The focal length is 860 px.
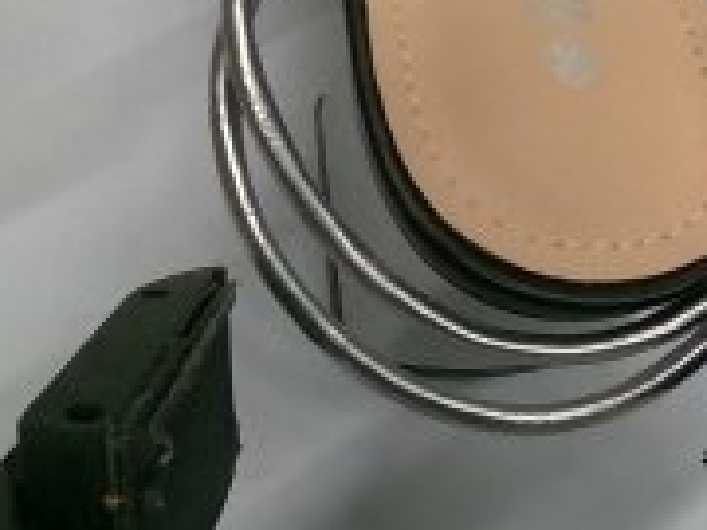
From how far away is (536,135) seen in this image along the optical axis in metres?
0.109

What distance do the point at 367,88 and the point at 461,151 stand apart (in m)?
0.015

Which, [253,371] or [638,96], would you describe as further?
[253,371]

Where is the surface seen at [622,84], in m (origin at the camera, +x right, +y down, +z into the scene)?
(0.037, -0.025, 0.114)

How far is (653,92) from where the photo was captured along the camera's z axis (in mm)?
114

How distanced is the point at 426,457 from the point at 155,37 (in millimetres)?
93

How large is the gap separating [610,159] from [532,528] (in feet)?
0.207

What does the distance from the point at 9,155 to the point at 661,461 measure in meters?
0.124

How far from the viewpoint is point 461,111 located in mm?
109

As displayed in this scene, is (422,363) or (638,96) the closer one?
(638,96)

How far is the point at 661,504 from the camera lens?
0.139m

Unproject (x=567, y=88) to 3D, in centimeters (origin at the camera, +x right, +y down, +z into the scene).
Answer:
(2.9, -2.4, 11.3)

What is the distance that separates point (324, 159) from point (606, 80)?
0.194 ft

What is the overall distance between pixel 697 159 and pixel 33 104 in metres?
0.113

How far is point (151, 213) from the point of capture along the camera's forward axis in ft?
0.495

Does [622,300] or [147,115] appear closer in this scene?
[622,300]

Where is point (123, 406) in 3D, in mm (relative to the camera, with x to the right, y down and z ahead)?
(-19, 12, 73)

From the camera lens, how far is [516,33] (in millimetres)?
116

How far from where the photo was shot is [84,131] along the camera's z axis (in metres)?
0.156

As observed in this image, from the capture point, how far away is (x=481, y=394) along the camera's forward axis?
0.470 feet

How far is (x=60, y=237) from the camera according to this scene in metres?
0.148
